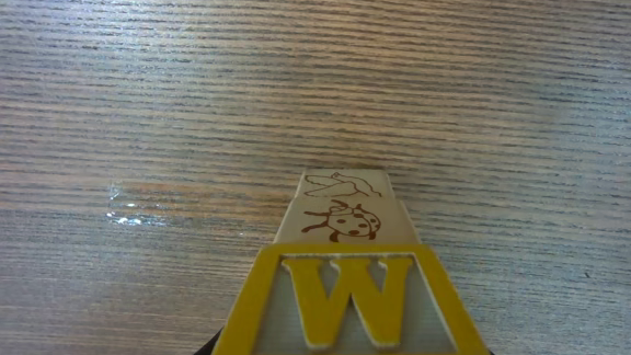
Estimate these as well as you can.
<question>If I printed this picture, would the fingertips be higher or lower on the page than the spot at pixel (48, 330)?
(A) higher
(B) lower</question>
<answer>(A)</answer>
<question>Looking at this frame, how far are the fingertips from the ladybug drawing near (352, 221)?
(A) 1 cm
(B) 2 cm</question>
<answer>(B)</answer>
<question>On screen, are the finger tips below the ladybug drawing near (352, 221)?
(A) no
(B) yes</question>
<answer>(B)</answer>
